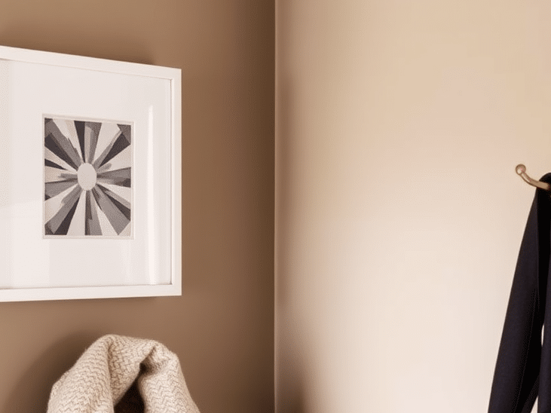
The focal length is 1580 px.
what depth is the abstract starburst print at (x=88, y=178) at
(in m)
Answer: 1.59 metres
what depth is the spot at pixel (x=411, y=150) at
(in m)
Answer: 1.63 metres
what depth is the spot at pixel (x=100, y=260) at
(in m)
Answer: 1.61 metres
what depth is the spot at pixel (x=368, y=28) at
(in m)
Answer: 1.67 metres
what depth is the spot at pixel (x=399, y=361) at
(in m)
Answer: 1.65 metres
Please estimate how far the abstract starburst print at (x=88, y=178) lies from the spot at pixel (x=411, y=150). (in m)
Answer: 0.33 metres
